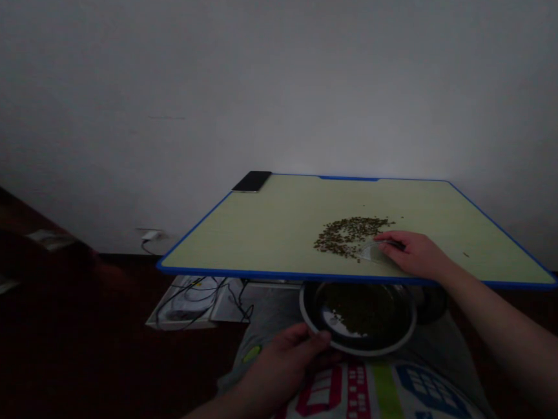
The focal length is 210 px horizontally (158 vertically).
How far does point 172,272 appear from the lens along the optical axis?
385 mm

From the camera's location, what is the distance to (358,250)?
346 millimetres

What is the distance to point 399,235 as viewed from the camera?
29.4 cm

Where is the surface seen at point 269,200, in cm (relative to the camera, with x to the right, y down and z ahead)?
(-2.0, -2.8, 52.8)

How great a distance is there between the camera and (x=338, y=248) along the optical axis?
0.355m

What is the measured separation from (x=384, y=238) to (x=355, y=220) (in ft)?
0.358

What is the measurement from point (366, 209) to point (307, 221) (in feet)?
0.488

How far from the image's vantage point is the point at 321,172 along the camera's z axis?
0.642 meters

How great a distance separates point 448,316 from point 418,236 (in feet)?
0.770

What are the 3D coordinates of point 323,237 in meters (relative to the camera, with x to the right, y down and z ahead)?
(0.086, 0.072, 0.389)

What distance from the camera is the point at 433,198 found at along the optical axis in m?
0.466

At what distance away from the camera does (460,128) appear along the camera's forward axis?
48.5 centimetres

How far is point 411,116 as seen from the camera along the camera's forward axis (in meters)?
0.525

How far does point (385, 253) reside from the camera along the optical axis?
0.301 m

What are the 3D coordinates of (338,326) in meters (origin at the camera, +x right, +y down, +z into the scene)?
(0.091, 0.240, 0.310)
